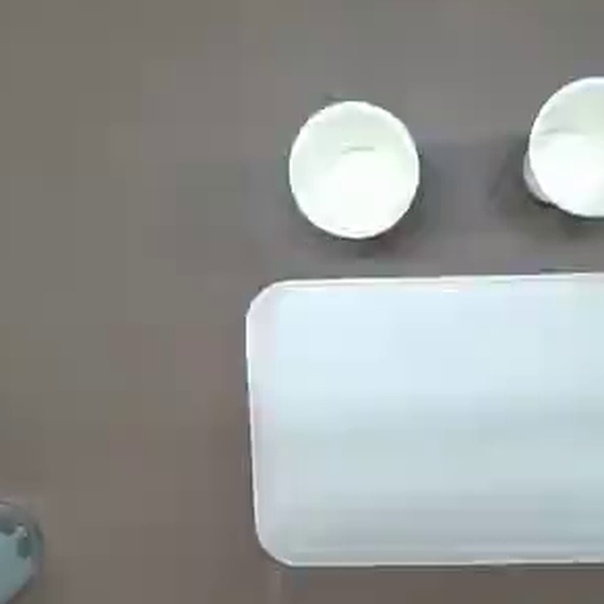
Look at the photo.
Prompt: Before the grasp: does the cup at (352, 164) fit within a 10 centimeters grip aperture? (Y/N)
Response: Y

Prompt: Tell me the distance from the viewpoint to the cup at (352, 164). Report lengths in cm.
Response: 51.4 centimeters

